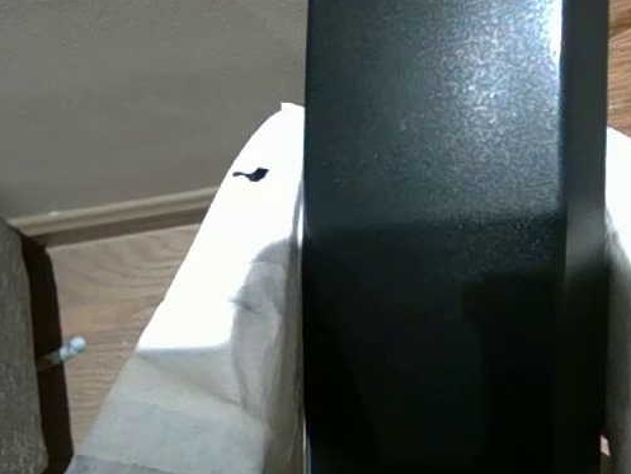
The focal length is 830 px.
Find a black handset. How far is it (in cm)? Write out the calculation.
Pixel: (458, 95)
Opposite edges: (307, 132), (602, 159)
Size in the image = sqrt((602 - 307)**2 + (159 - 132)**2) = 296 px
Real size ~ 3.3 cm
Distance = focal length * real size / size in the image = 830 * 3.3 / 296 = 9.3 cm
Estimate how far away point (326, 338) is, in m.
0.093
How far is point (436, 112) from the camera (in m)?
0.090
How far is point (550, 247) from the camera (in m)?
0.086
